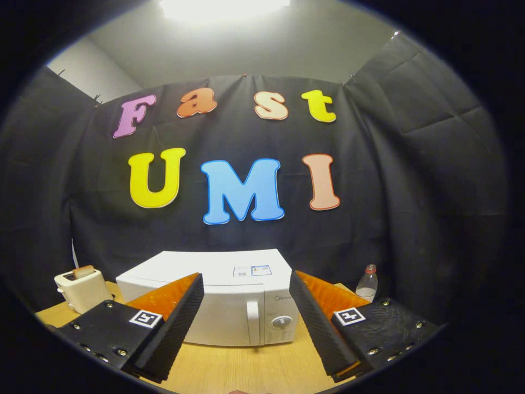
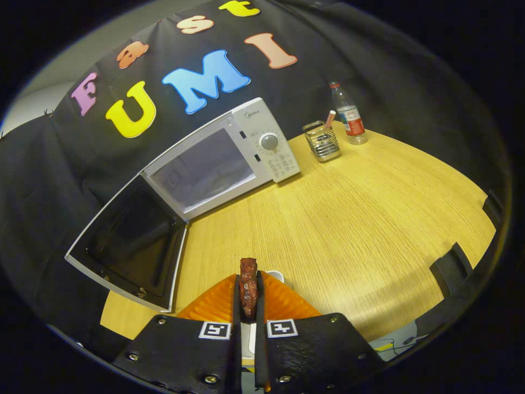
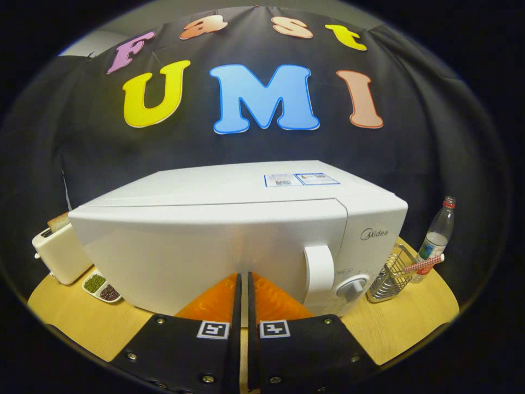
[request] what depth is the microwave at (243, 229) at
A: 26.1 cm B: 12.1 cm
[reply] B
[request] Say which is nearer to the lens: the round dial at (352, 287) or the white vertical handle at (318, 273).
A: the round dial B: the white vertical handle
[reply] B
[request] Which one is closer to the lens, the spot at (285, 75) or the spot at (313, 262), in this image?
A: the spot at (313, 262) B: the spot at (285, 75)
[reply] A
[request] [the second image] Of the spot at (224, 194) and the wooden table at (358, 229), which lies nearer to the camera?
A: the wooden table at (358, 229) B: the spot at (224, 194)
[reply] A
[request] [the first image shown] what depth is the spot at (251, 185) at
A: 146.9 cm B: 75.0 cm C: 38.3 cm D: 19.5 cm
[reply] B
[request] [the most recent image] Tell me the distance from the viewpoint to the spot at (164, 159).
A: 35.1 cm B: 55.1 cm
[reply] B
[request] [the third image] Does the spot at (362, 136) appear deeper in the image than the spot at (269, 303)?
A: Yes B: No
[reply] A
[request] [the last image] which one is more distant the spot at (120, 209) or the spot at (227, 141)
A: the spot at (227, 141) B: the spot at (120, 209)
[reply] A
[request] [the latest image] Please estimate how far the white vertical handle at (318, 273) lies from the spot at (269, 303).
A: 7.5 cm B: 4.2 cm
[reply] B
